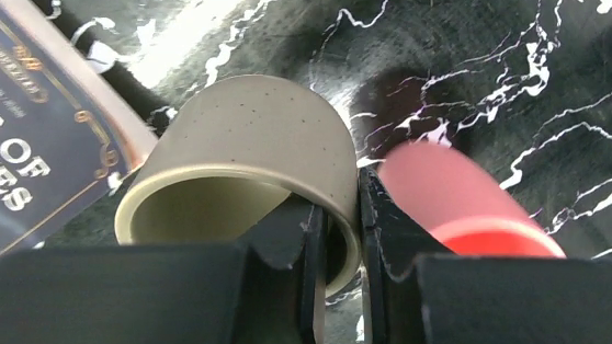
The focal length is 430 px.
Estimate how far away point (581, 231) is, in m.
0.283
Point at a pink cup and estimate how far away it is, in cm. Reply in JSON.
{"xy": [462, 203], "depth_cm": 16.4}
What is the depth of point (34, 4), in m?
0.212
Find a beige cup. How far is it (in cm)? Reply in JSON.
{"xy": [252, 148], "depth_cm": 10.0}
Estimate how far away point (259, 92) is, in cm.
12.0
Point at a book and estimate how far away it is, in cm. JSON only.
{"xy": [45, 148], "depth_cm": 21.7}
